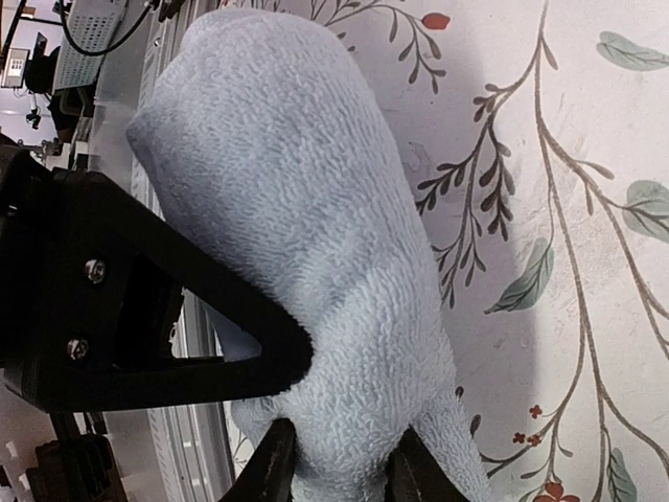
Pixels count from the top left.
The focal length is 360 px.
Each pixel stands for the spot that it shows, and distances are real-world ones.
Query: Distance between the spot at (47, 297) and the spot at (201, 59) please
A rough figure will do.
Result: Best guess: 0.07 metres.
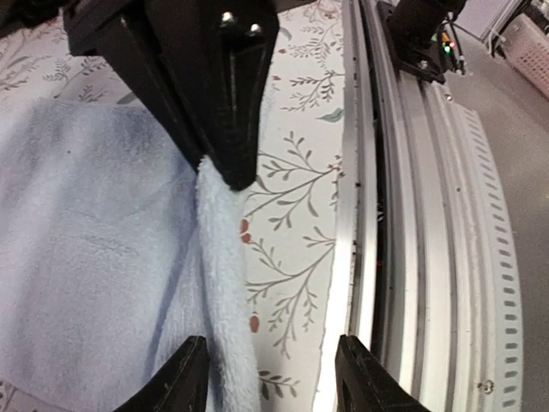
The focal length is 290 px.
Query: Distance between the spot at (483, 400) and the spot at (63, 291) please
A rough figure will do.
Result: Best guess: 0.26 metres.
